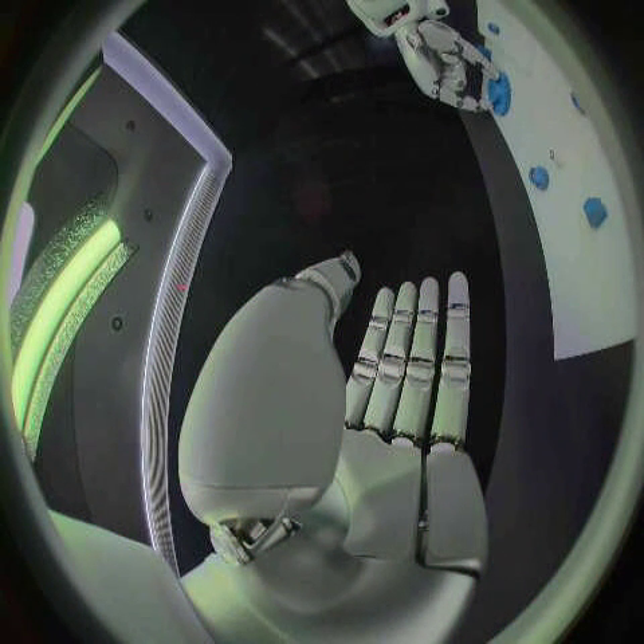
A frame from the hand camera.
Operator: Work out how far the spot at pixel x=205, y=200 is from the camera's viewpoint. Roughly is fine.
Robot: approx. 119 centimeters
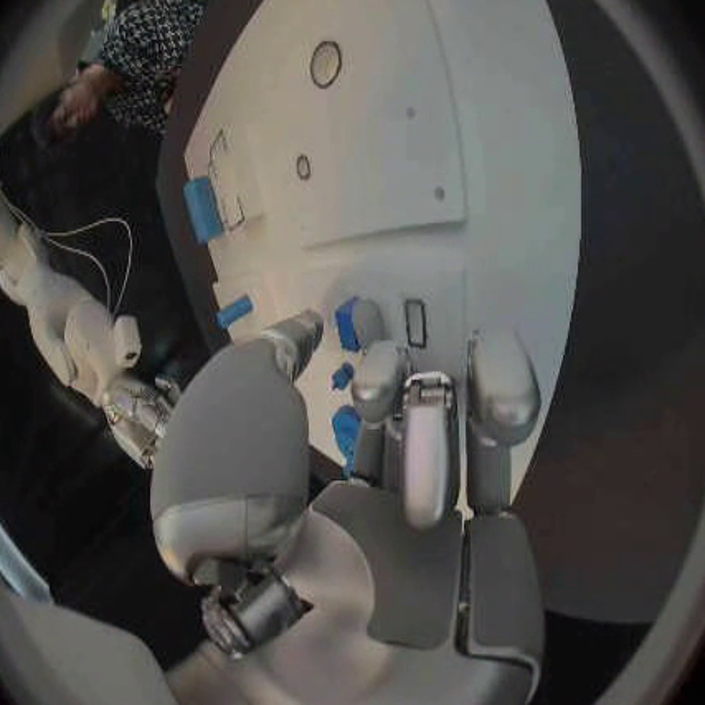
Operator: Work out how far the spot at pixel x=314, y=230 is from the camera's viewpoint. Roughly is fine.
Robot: approx. 13 centimeters
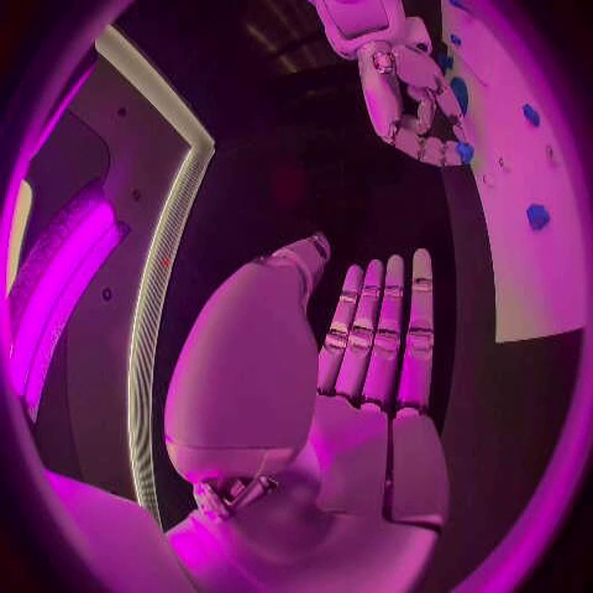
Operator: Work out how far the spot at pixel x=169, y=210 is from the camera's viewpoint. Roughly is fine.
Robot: approx. 109 centimeters
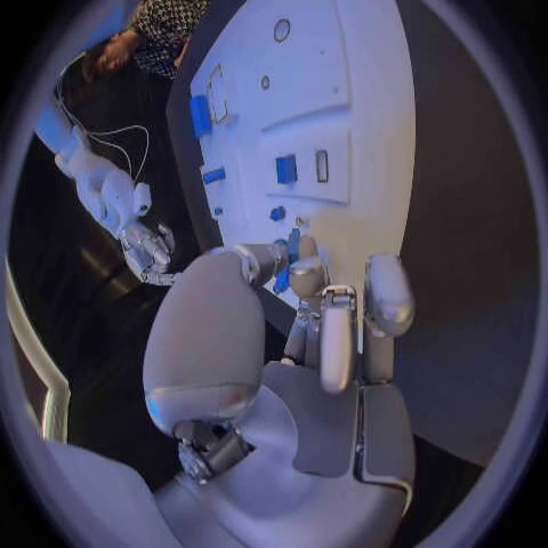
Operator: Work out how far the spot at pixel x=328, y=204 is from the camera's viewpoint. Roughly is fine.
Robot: approx. 14 centimeters
